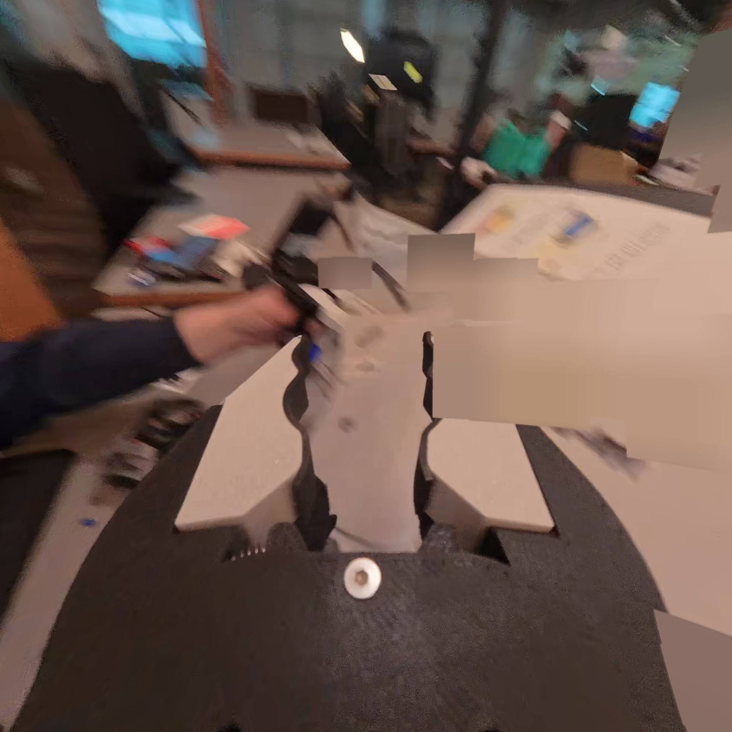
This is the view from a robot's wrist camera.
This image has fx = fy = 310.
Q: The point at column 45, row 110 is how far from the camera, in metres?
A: 0.88
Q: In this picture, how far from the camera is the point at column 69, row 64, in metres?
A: 1.05
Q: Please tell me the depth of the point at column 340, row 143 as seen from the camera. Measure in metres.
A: 3.73
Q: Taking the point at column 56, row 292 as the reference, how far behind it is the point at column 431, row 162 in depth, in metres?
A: 2.18
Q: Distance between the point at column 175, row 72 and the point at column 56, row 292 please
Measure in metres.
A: 3.58
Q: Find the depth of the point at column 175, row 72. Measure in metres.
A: 3.66
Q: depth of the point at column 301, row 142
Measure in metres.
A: 1.86
